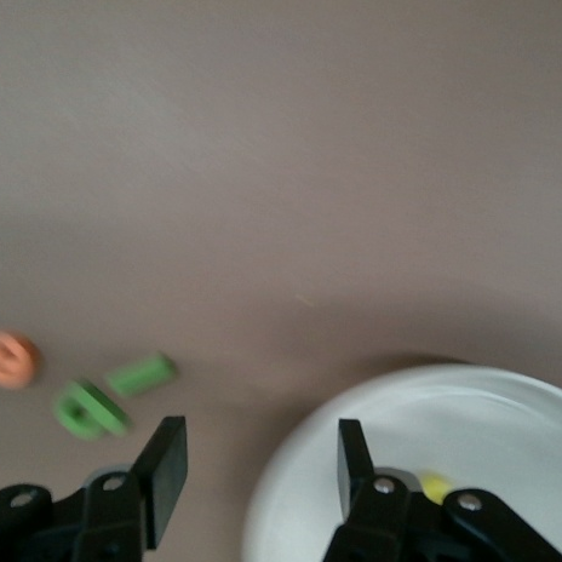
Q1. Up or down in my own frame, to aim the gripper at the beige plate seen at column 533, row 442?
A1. Down.

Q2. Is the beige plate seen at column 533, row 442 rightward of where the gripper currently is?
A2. Yes.

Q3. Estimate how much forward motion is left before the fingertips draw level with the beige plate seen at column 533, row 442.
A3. Approximately 0.062 m.

